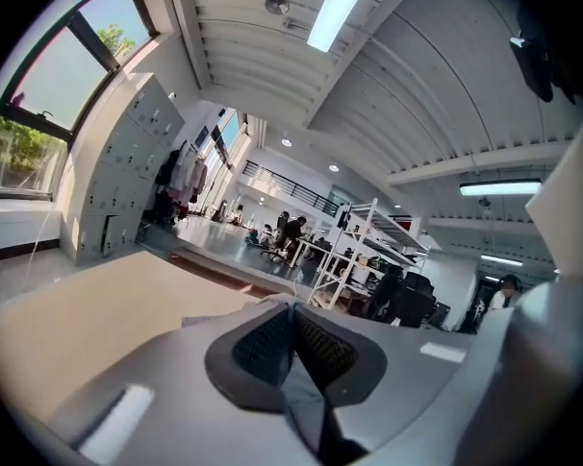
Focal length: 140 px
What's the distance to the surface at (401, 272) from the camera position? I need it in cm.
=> 148.0
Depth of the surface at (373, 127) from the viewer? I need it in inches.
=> 66.7
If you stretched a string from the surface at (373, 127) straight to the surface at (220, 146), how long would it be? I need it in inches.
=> 174.2
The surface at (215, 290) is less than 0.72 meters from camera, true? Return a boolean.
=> true
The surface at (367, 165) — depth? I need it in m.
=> 2.400
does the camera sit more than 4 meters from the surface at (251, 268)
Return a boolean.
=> false
